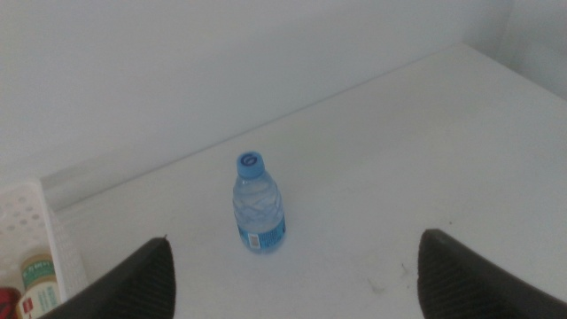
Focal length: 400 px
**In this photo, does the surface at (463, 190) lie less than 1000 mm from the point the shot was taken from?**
yes

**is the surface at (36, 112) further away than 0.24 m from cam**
yes

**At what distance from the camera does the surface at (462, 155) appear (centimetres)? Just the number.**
65.9

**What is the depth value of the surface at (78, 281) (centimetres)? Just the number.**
48.0

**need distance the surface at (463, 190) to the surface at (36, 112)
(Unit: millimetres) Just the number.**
617

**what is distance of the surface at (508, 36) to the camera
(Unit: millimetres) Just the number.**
954

